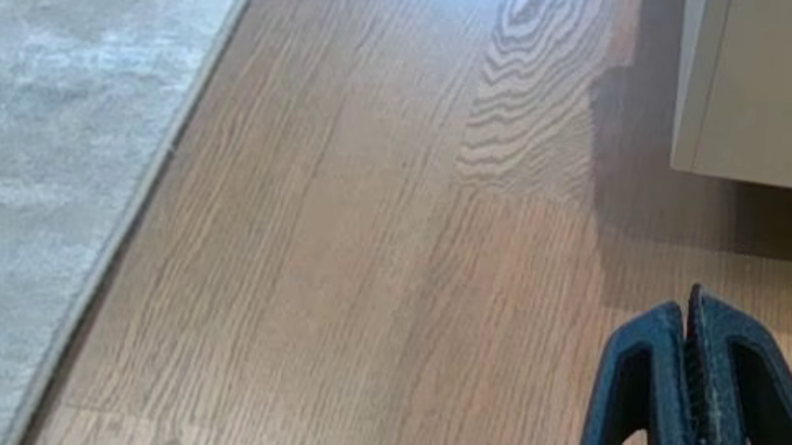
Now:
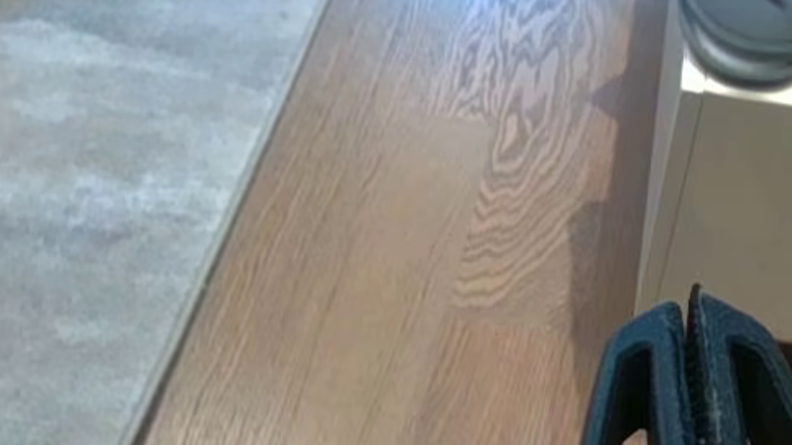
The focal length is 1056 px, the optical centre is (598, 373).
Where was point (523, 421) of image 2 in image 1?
[540, 295]
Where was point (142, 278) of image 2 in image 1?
[99, 139]
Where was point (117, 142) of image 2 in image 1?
out of view
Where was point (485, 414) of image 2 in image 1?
[496, 288]
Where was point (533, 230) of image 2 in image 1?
[549, 95]
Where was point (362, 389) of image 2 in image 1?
[352, 260]
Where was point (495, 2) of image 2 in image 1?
out of view
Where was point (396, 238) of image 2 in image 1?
[393, 102]
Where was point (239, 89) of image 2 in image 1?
out of view
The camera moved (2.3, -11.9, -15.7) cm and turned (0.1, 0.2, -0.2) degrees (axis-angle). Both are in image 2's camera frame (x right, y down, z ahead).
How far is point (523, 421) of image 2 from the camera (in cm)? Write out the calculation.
Same point in image 1: (540, 295)
Lens distortion: small
Without the rotation = (540, 295) rotated by (-0.1, -0.2, 0.2) degrees = (537, 297)
Parallax in y = 297 - 421 = -124 px
Pixels from centre = 297 - 373 = -76 px
Depth = (focal length · move down - pixels from centre · move ahead) / parallax = (1056 · (-11.9) - (-76) · (-15.7)) / (-124) = (-12566.4 - 1193.2) / (-124) = -13759.6 / (-124) = 111.0 cm
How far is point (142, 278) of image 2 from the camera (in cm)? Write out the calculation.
Same point in image 1: (99, 139)
Lens distortion: small
Without the rotation = (99, 139) rotated by (-0.1, -0.2, 0.2) degrees = (95, 139)
Parallax in y = 139 - 278 = -139 px
Pixels from centre = 139 - 373 = -234 px
Depth = (focal length · move down - pixels from centre · move ahead) / parallax = (1056 · (-11.9) - (-234) · (-15.7)) / (-139) = (-12566.4 - 3673.8) / (-139) = -16240.2 / (-139) = 116.8 cm
